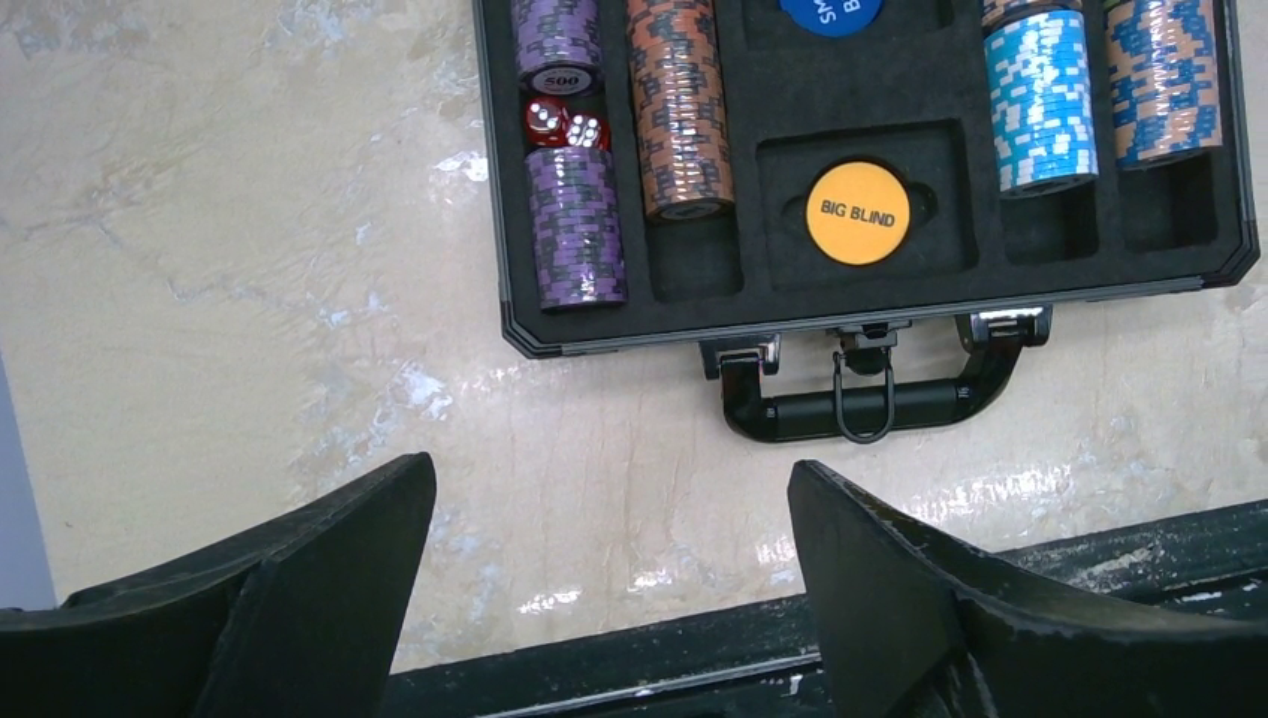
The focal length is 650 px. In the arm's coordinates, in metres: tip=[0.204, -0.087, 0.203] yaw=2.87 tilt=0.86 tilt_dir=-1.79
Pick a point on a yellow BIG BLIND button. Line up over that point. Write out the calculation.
Yellow BIG BLIND button: pixel (856, 205)
Where the gripper would land: (647, 417)
Offset right in the picture: about 0.099 m
Offset up in the picture: about 0.101 m
Picture right, in the arm's axes = (cos(yaw), sin(yaw)) = (cos(2.87), sin(2.87)) = (-0.963, 0.268)
Picture up, in the arm's axes = (-sin(yaw), cos(yaw)) = (-0.268, -0.963)
Move = offset right * picture right + offset up * picture up = 0.099 * (-0.963, 0.268) + 0.101 * (-0.268, -0.963) = (-0.122, -0.071) m
Goal = tip + move = (0.204, -0.087) + (-0.122, -0.071) = (0.082, -0.158) m
Length of the move = sqrt((-0.122)^2 + (-0.071)^2) = 0.141 m
Lined up before the move (within 0.02 m)? 0.141 >= 0.02, so no
